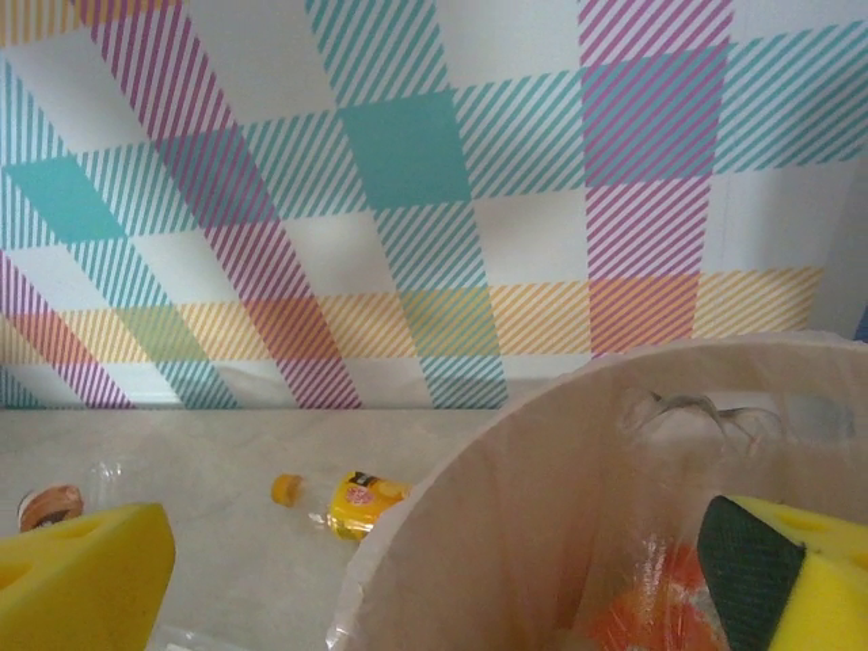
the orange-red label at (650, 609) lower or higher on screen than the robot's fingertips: Lower.
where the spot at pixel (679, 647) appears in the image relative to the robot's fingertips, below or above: Below.
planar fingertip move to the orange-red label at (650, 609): Right by 4.1 inches / down by 6.2 inches.
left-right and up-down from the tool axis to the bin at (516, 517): Right by 1.3 inches / down by 3.7 inches.
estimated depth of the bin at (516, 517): 8.6 inches.
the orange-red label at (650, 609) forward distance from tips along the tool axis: 3.8 inches.
